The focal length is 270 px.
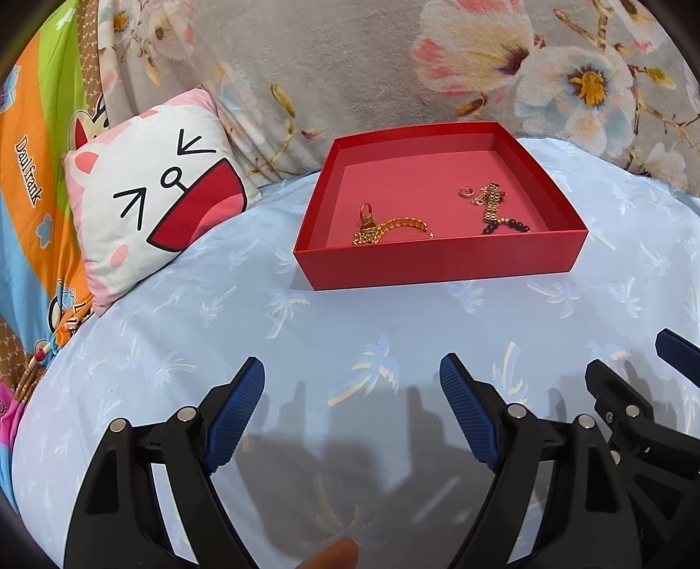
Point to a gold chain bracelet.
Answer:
(382, 228)

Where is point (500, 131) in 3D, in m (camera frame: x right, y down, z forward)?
(0.206, -0.211, 0.284)

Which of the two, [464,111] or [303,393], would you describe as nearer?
[303,393]

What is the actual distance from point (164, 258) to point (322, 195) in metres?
0.279

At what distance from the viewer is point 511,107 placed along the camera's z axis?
270 mm

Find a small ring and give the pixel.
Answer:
(465, 191)

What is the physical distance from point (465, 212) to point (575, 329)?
16.4 centimetres

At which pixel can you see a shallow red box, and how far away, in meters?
(438, 265), 0.196 meters

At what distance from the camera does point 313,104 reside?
0.357 meters

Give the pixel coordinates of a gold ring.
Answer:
(366,211)

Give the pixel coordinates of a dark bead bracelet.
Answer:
(505,228)

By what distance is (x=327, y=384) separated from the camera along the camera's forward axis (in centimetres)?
16.2

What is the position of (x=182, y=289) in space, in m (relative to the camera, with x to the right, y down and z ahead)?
(-0.213, 0.007, 0.294)

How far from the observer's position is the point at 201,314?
0.247 meters

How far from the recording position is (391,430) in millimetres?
131

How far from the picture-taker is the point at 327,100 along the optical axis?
348mm

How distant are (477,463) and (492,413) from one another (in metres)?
0.065

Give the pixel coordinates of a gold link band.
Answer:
(492, 204)

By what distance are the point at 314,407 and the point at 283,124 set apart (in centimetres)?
44.0

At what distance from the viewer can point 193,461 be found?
0.048 meters

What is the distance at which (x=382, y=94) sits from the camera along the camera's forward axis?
32.4cm

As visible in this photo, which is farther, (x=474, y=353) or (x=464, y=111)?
(x=464, y=111)

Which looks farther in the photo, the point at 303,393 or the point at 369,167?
the point at 369,167
